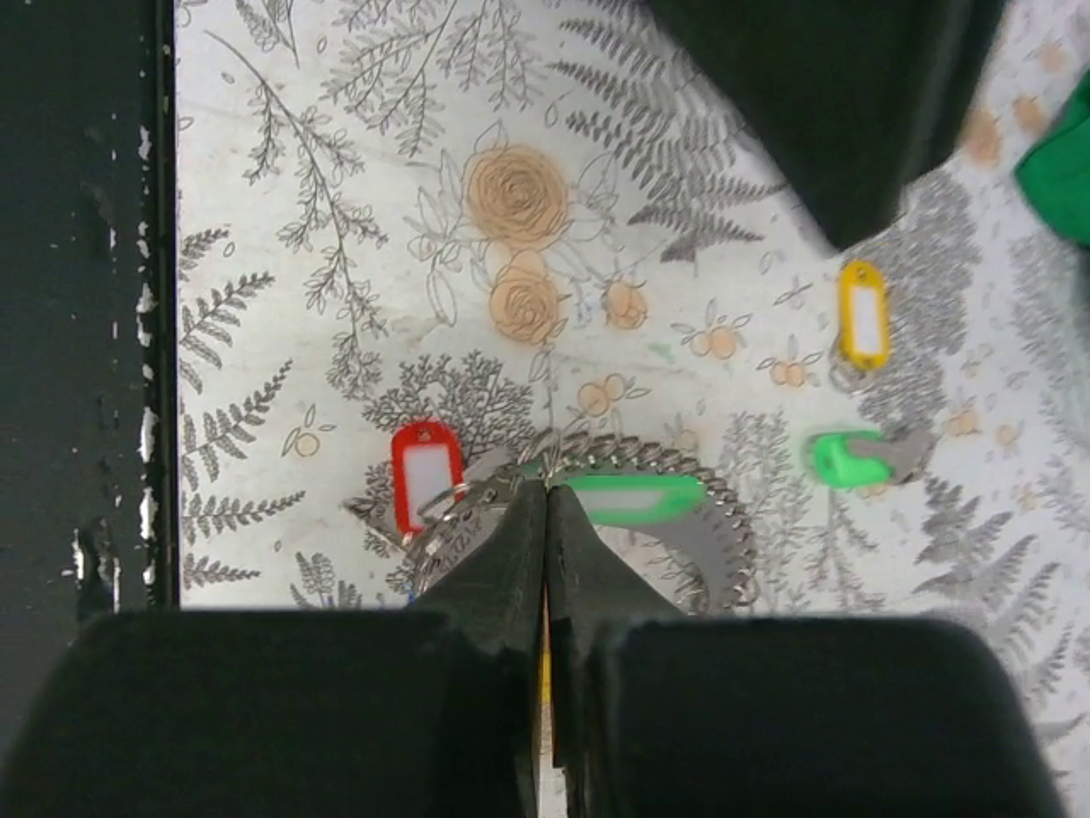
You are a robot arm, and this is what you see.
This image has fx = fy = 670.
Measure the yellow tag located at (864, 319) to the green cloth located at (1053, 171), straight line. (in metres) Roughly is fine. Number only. 0.14
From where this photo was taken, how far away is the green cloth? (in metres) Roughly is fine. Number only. 0.32
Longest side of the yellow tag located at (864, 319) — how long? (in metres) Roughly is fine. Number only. 0.05
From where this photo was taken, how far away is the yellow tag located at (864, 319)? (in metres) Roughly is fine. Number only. 0.28
